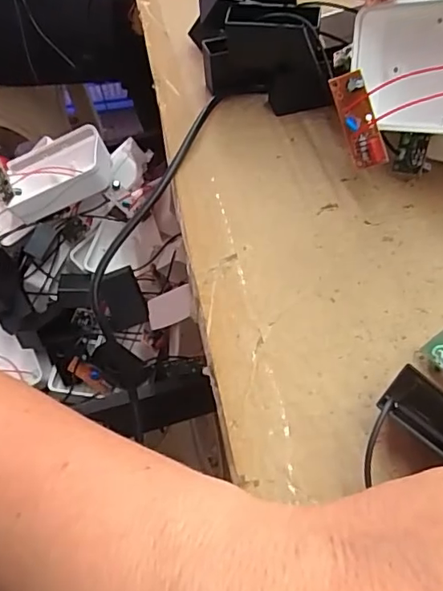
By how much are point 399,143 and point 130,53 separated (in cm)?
59.1

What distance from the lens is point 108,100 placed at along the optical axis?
1.632 meters

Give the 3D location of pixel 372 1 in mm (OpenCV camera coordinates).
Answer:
(66, -129, 219)

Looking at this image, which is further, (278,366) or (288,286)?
(288,286)

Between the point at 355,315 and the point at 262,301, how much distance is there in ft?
0.130

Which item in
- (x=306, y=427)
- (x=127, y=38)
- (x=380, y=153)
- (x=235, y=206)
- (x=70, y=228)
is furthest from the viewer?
(x=127, y=38)

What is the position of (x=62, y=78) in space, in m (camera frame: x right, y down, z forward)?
(-0.256, -0.350, 0.842)

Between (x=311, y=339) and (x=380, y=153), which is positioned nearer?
(x=311, y=339)

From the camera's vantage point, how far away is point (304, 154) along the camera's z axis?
284 mm

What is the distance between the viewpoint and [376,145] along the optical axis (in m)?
0.240

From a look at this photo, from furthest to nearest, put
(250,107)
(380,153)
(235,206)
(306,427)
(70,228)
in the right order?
(70,228) → (250,107) → (235,206) → (380,153) → (306,427)

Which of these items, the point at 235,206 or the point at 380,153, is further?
the point at 235,206

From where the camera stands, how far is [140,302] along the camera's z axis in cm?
46.5

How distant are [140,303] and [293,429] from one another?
11.37 inches

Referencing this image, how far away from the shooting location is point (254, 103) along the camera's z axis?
31.6 centimetres

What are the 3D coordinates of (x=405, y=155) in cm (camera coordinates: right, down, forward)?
(9.3, -7.1, 25.9)

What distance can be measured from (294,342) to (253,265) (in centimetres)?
4.5

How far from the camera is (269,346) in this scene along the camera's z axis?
0.218m

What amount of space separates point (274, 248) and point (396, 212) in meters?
0.065

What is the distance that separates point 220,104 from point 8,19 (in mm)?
674

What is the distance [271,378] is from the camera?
209 mm

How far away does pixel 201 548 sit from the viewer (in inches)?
4.99

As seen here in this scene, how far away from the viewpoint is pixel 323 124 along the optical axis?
299 mm
